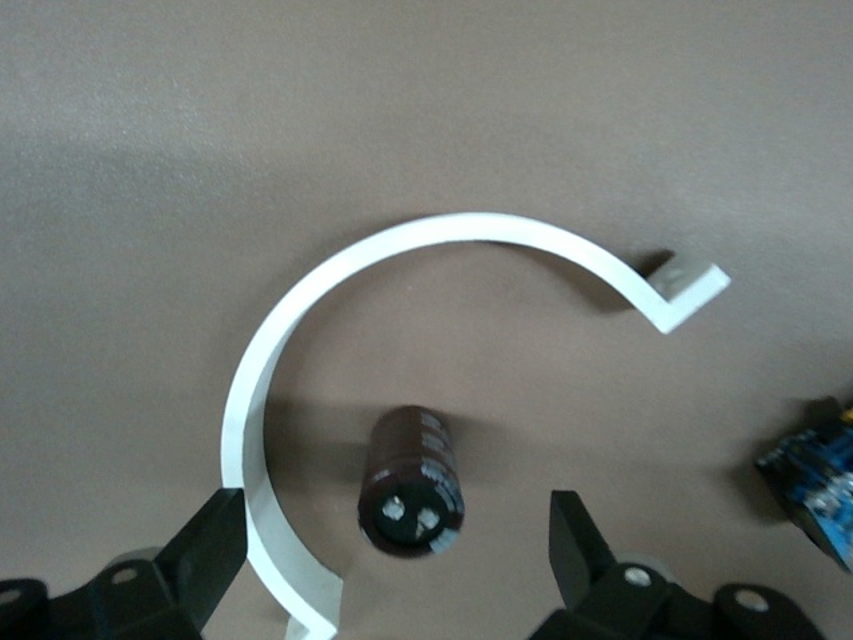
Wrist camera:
- Tell me the x, y and z of the capacitor as seen from the camera, in m, with x right, y down, z forward.
= -0.006, 0.049, 0.144
- How is the curved white strip positioned relative to the camera? Give its x, y, z in m, where the axes are x right, y down, z forward.
= 0.076, -0.012, 0.154
